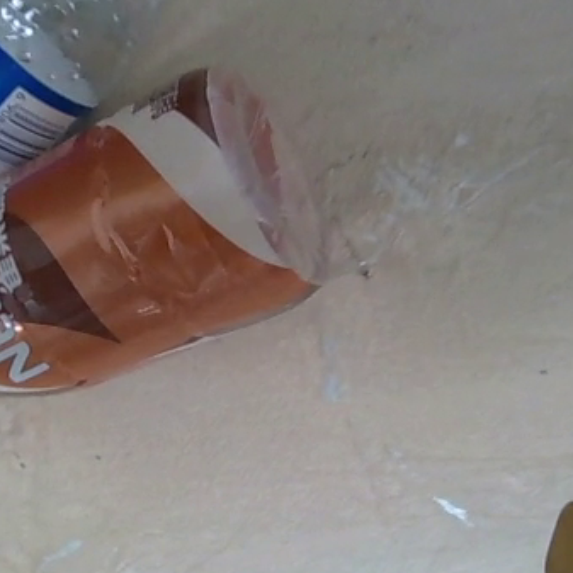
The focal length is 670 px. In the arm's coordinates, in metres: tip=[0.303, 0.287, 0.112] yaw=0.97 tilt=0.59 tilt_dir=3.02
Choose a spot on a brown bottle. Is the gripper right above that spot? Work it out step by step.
Brown bottle: pixel (97, 271)
Going straight down, the gripper lands at: (321, 429)
Offset right in the picture ≈ -0.036 m
Offset up in the picture ≈ 0.041 m
Picture right, in the arm's axes = (cos(yaw), sin(yaw)) = (cos(0.97), sin(0.97)) = (0.565, 0.825)
Picture up, in the arm's axes = (-sin(yaw), cos(yaw)) = (-0.825, 0.565)
Move = offset right * picture right + offset up * picture up = -0.036 * (0.565, 0.825) + 0.041 * (-0.825, 0.565) = (-0.054, -0.007) m
New position = tip + move = (0.303, 0.287) + (-0.054, -0.007) = (0.249, 0.280) m
Distance to move = sqrt((-0.054)^2 + (-0.007)^2) = 0.054 m
Lined up (within 0.02 m)? 0.054 >= 0.02, so no
